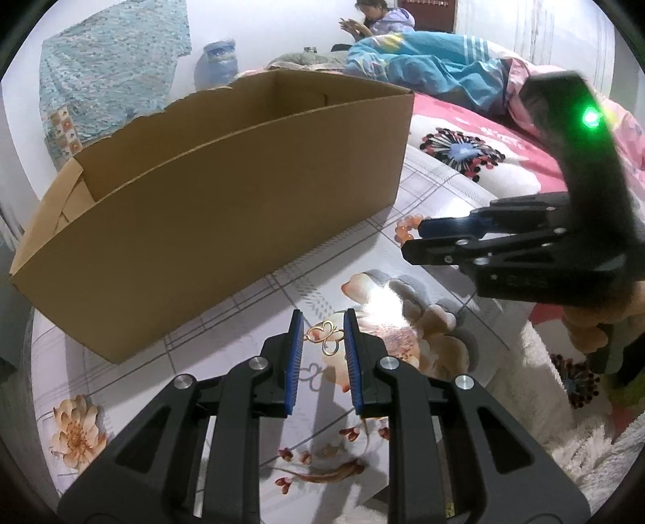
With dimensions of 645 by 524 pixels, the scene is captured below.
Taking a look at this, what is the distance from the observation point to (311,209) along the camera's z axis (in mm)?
166

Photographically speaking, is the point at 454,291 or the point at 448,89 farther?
the point at 448,89

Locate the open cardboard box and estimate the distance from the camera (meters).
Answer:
(226, 201), 0.119 meters

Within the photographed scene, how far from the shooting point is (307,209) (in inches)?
6.47

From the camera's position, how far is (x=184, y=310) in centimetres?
14.8

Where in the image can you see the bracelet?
(405,229)

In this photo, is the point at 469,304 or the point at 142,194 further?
the point at 469,304

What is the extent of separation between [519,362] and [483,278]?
0.346ft

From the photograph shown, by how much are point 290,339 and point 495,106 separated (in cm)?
67.8

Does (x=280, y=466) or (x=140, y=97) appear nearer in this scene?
(x=280, y=466)

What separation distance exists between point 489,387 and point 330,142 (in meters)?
0.19

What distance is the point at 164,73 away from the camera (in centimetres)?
119.9

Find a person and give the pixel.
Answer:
(379, 20)

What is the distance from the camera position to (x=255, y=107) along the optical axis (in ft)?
0.93

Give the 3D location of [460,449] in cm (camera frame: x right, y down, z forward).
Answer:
(3.5, 5.0, 4.2)

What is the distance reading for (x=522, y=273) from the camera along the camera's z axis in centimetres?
8.1

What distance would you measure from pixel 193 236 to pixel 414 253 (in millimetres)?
137

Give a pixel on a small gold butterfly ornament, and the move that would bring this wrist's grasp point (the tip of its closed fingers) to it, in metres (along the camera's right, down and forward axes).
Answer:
[325,337], offset (0.002, 0.018, 0.024)

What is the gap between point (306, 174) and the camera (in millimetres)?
142

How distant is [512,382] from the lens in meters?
0.12

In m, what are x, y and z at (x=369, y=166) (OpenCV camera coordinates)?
(0.035, -0.068, 0.176)
